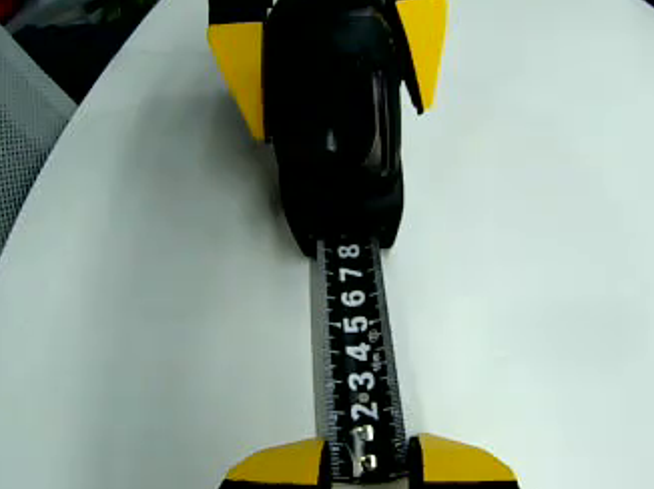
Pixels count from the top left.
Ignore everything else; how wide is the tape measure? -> 2.5cm
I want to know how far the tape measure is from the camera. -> 11.8cm
